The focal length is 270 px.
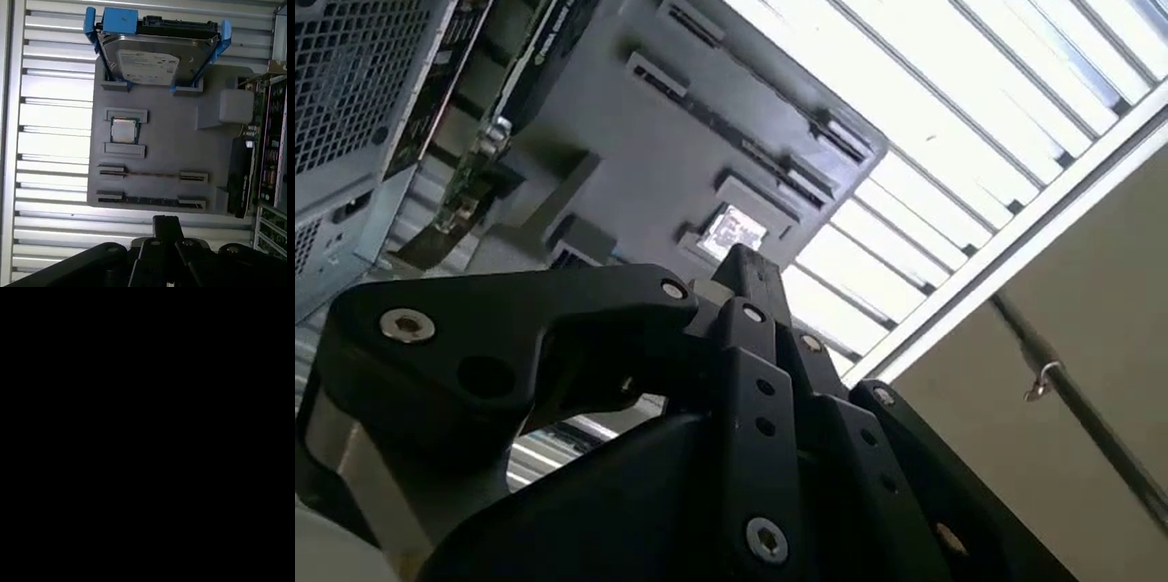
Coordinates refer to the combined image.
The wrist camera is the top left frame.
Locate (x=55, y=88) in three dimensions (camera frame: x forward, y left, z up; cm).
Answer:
(36.5, 12.0, 7.6)

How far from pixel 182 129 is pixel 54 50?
8.05 inches

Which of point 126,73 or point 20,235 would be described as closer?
point 126,73

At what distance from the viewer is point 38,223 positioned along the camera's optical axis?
1.205ft

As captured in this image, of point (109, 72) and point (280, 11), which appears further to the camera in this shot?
point (280, 11)

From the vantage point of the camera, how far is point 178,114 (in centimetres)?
35.9

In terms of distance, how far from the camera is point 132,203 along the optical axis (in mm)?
360

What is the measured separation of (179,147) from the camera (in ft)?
1.18

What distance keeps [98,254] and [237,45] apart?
0.35m

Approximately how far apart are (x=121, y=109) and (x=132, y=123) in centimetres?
2.3

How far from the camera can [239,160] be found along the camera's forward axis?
300 mm

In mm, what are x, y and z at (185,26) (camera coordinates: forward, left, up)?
(212, -33, 92)

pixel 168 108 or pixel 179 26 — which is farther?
pixel 168 108

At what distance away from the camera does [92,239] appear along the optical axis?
1.208ft

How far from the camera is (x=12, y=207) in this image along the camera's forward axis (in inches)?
14.33

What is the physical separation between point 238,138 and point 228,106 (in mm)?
101

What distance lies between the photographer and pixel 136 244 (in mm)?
122

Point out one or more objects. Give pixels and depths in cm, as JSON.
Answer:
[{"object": "small square processor chip", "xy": [125, 129], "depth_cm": 35.0}, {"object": "ram", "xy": [146, 200], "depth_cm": 35.9}, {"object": "hard drive", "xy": [146, 60], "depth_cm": 25.9}, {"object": "grey parts tray", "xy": [160, 132], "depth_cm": 35.9}]
